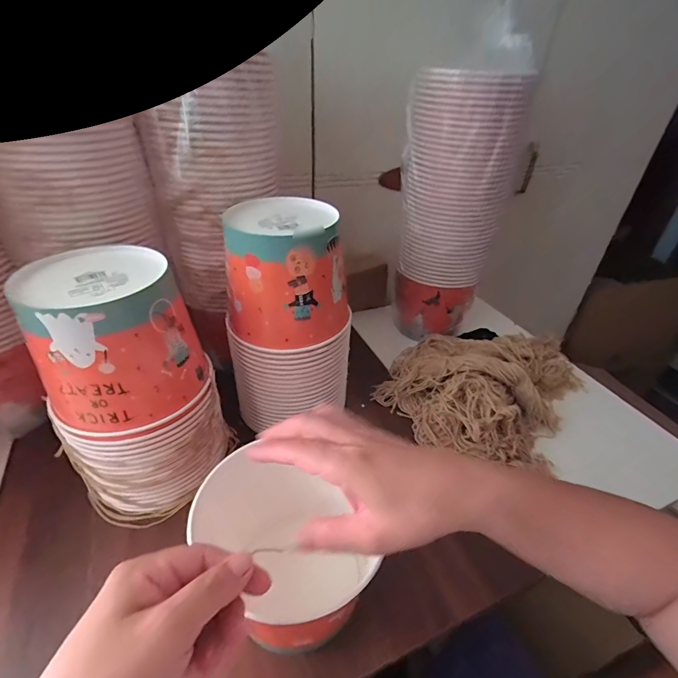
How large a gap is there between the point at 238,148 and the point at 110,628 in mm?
461

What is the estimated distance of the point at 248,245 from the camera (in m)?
0.401

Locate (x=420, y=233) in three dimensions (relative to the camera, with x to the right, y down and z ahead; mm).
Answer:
(137, -174, 645)

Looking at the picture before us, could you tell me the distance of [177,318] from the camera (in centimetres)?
39.0

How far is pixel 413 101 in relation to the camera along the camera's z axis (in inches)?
22.24

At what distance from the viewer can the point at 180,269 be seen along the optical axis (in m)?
0.532

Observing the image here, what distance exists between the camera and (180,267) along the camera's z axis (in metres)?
0.530

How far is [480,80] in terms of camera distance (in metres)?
0.496

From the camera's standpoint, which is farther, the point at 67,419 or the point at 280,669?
the point at 67,419

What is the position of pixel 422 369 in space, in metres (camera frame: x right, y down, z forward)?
(0.133, 0.050, 0.601)

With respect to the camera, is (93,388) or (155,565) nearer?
(155,565)

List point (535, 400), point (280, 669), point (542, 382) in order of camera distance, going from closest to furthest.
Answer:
point (280, 669) → point (535, 400) → point (542, 382)

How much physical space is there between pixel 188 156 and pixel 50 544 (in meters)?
0.456

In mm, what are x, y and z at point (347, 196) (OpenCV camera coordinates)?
(18, -270, 749)

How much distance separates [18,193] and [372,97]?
0.515 meters

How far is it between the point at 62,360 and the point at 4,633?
0.870 feet

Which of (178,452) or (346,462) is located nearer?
(346,462)

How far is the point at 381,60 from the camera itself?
0.616 meters

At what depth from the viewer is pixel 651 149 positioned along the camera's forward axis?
81.7 cm

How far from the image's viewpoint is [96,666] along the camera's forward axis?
0.506 feet

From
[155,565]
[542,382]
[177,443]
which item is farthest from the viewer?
[542,382]

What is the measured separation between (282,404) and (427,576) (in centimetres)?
27.2

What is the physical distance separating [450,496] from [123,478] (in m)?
0.363
